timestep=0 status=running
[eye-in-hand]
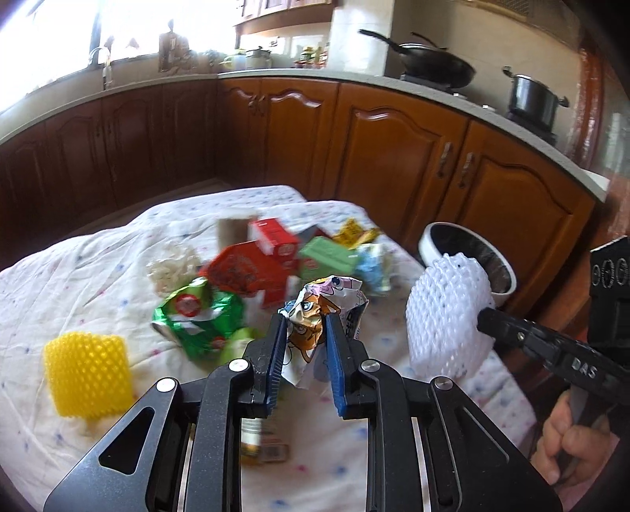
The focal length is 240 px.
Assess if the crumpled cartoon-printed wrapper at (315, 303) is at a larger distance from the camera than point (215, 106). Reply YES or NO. NO
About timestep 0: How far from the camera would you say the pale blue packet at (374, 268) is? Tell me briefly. Its depth is about 255 millimetres.
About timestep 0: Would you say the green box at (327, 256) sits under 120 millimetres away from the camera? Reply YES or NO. NO
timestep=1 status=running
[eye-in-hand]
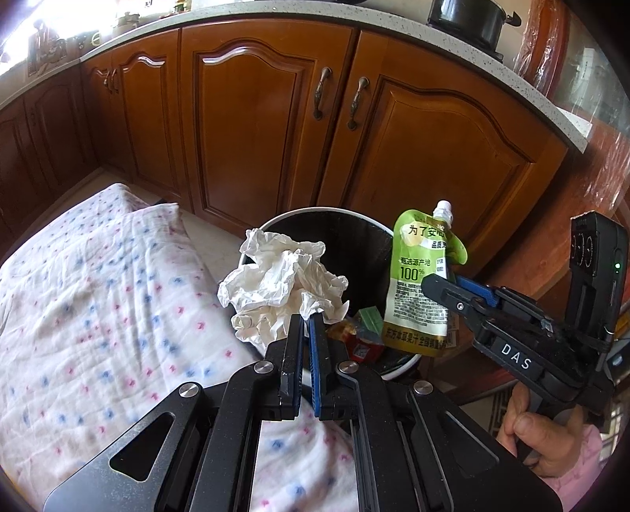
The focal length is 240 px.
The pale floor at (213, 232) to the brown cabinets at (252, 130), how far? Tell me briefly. 442 millimetres
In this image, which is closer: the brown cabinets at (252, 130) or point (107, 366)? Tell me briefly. Going with point (107, 366).
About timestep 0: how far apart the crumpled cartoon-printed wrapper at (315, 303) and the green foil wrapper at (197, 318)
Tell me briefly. Roughly 132 millimetres in a straight line.
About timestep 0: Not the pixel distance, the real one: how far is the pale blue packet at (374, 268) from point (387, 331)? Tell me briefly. Close to 71 millimetres.
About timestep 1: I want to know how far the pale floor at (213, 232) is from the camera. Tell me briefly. Depth: 831 millimetres.
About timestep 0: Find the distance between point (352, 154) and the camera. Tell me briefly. It's roughly 769 millimetres from the lens.
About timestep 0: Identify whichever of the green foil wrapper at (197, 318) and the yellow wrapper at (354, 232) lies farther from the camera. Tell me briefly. Farther: the yellow wrapper
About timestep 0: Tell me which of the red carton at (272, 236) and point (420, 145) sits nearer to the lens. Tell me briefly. The red carton at (272, 236) is closest.
